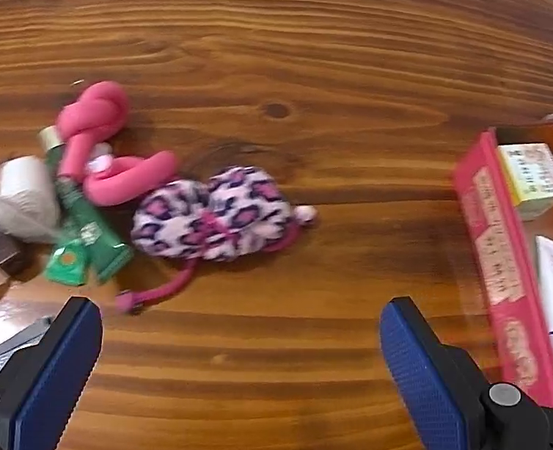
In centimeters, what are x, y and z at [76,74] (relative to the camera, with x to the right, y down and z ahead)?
(-16.1, -12.0, 32.6)

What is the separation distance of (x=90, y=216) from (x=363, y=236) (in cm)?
17.3

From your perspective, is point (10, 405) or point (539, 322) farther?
point (539, 322)

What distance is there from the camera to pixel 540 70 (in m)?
0.41

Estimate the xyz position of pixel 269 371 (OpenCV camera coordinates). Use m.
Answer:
(-0.003, 0.085, 0.252)

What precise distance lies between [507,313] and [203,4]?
0.36m

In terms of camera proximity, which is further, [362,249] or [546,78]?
[546,78]

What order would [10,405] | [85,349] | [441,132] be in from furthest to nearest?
[441,132], [85,349], [10,405]

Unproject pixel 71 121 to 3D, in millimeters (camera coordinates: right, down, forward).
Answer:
(-124, -61, 248)

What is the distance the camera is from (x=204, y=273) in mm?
272

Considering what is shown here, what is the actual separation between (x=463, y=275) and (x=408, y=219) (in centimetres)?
5.6

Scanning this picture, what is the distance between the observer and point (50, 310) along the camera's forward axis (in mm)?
247

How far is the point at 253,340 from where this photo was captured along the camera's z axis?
259 mm

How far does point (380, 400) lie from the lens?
0.25 m

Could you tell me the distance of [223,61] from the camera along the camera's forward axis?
34.8 centimetres

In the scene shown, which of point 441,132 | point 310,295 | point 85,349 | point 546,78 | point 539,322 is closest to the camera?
point 85,349

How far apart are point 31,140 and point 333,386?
10.56 inches

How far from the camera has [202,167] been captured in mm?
303

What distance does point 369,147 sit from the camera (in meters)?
0.33

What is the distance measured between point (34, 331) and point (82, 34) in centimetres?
25.8

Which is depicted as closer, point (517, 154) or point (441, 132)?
point (517, 154)

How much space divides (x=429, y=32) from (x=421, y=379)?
40.0 cm

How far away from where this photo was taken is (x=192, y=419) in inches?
9.22
